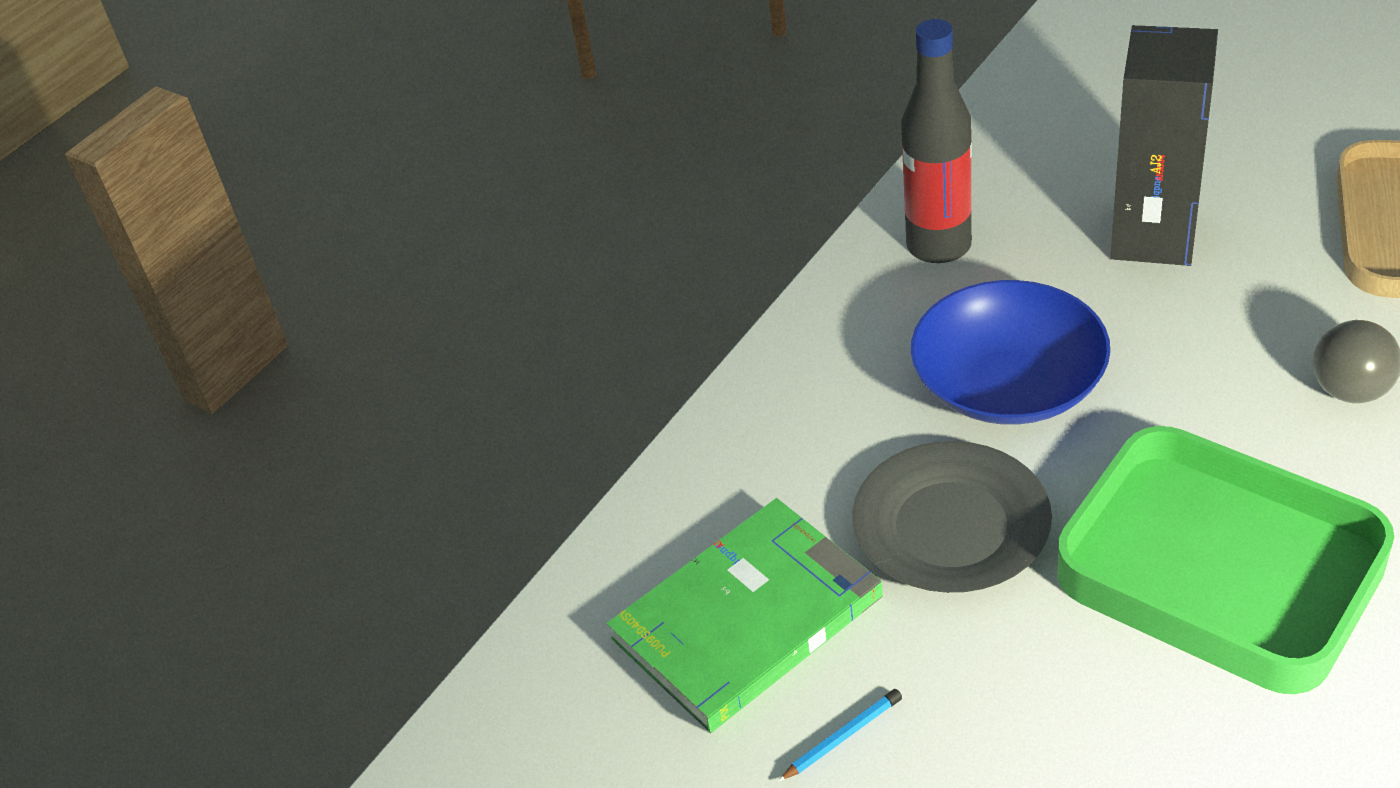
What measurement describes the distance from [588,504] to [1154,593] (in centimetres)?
133.2

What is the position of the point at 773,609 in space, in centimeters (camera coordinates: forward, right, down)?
(125.8, 5.5, 16.1)

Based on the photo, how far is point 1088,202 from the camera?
5.141 ft

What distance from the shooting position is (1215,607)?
123.2 cm

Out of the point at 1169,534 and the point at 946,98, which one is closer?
the point at 1169,534

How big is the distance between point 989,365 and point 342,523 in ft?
4.44

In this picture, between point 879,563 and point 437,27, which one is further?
point 437,27

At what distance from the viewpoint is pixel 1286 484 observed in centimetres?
127.4

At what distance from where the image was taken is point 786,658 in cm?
122.8

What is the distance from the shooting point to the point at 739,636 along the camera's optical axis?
124.4 centimetres

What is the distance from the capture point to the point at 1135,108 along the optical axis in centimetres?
138.7

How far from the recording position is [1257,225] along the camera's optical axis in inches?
59.75

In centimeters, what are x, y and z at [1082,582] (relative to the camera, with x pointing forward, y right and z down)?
(123.3, 28.0, 13.8)

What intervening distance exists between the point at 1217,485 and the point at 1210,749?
0.24m

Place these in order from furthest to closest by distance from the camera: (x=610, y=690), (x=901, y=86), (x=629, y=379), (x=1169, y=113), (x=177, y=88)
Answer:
1. (x=177, y=88)
2. (x=901, y=86)
3. (x=629, y=379)
4. (x=1169, y=113)
5. (x=610, y=690)

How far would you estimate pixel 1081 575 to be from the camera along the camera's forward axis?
1.23 meters

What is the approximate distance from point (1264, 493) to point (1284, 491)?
1.8 cm
